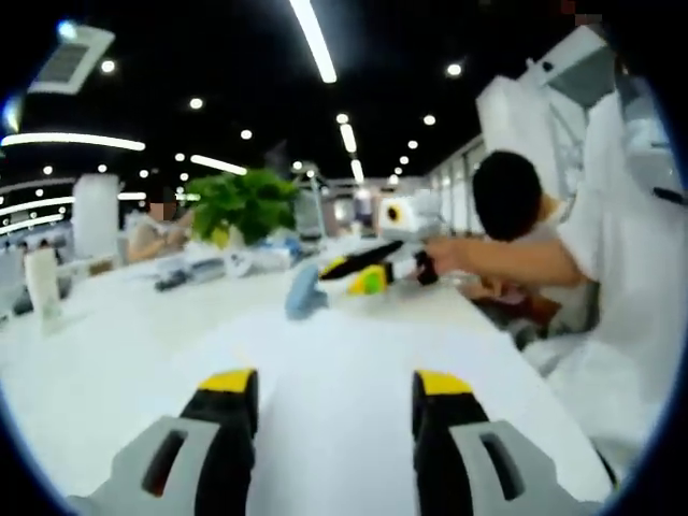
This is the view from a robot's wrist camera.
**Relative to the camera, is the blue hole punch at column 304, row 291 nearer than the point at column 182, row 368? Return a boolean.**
False

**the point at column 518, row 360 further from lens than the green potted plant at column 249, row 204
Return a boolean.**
False

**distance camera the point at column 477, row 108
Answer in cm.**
211.6 cm.

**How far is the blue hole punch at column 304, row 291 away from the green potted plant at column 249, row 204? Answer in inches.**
13.2 in.

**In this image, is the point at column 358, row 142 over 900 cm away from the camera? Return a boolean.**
False

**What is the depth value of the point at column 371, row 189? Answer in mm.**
6424 mm.

